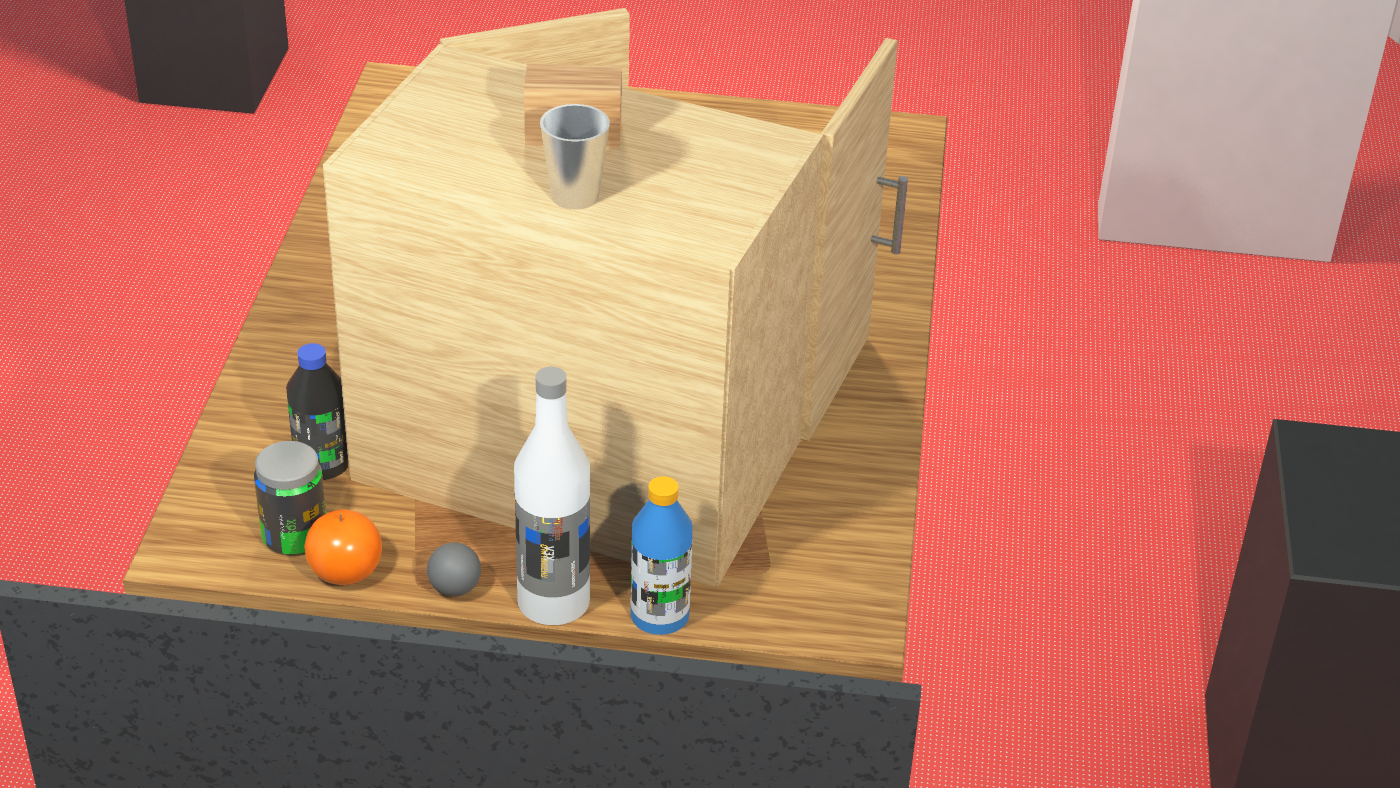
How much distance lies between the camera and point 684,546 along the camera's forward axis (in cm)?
230.0

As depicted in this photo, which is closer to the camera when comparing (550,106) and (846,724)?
(846,724)

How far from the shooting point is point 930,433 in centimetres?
391.2

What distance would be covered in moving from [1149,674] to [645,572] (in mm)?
1403

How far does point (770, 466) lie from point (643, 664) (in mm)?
518

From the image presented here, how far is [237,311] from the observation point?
4.118m

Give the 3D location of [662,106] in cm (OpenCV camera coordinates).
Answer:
(-3.9, -30.1, 238.5)

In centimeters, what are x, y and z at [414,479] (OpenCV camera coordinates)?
(-31.3, 9.4, 249.7)

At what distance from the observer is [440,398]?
240.8 centimetres

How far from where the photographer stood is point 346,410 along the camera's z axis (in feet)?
8.113

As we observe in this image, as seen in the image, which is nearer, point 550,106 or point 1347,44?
point 550,106

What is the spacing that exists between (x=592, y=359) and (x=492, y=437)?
0.182m

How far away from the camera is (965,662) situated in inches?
137.33

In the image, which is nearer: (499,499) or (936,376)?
(499,499)

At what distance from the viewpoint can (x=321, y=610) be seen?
2.396 meters

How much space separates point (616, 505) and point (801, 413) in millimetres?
288

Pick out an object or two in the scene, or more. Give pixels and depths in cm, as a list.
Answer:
- cup [574, 153]: 218.1 cm
- jar [288, 495]: 238.2 cm

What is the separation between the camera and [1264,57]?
408.9cm
